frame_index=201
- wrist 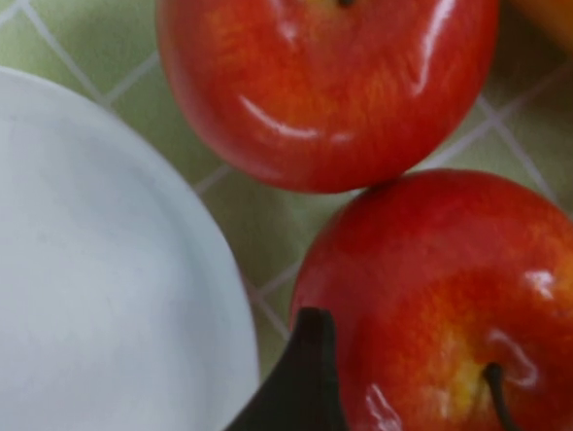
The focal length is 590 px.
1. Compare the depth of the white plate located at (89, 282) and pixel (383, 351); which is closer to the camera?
pixel (383, 351)
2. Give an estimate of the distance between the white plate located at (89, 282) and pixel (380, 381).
~116mm
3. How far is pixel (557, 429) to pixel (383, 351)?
~40mm
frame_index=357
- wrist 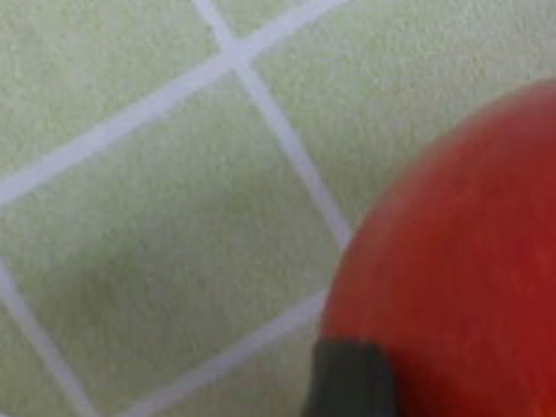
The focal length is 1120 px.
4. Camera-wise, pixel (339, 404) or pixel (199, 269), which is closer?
pixel (339, 404)
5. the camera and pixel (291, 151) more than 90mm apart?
yes
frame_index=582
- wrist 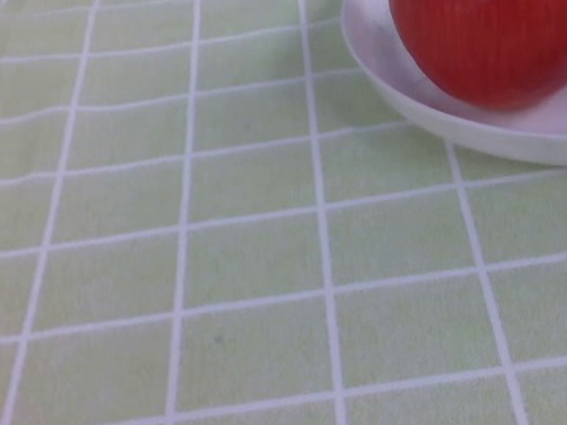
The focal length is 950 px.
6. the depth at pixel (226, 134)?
~369mm
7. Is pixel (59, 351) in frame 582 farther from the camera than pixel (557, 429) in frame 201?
yes
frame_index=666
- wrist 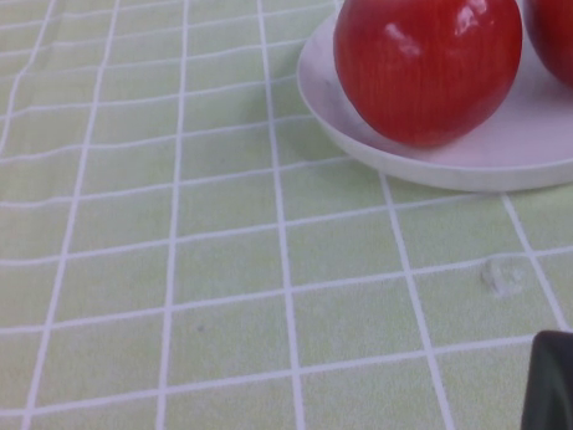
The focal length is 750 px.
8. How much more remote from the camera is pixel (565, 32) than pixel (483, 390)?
~78mm
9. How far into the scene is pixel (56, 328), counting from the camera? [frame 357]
~174mm
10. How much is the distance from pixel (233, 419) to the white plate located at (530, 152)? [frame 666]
~180mm
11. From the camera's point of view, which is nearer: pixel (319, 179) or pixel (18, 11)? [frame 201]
pixel (319, 179)
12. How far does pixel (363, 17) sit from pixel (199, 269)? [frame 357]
~47mm
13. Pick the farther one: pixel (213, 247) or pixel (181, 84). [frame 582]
pixel (181, 84)
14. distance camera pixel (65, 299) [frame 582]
~317mm
